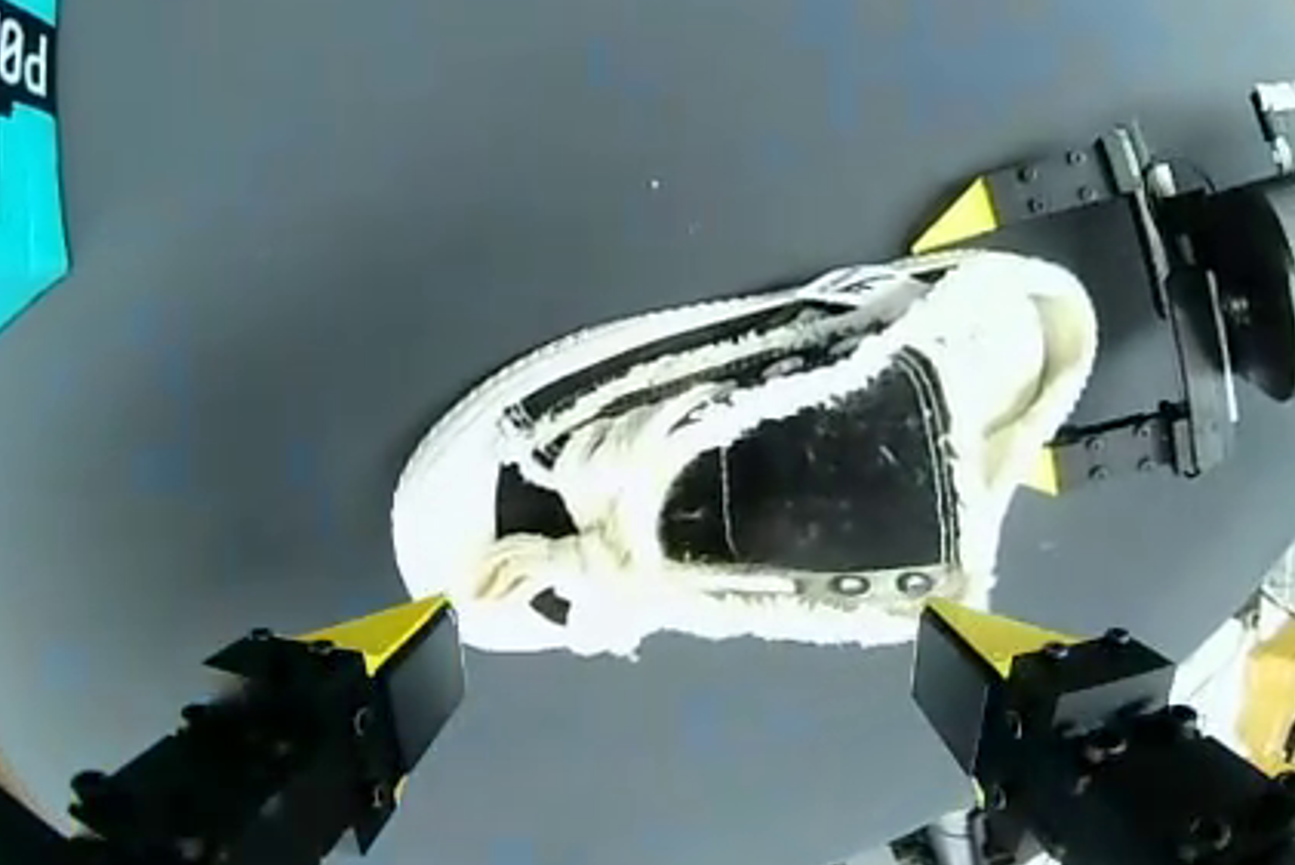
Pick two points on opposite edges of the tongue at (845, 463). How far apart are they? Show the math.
Actual span ≈ 6.8 cm
Edge pixels: (679, 477), (946, 456)
Apparent span = √((946 − 679)² + (477 − 456)²) = 268 px
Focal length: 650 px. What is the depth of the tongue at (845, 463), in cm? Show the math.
Depth = focal length × actual span / apparent span = 650 × 6.8 / 268 = 16.5 cm
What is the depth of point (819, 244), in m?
0.24
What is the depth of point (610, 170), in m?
0.23
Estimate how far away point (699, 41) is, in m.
0.23
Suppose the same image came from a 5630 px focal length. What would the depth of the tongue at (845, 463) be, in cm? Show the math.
Depth = focal length × actual span / apparent span = 5630 × 6.8 / 268 = 142.9 cm
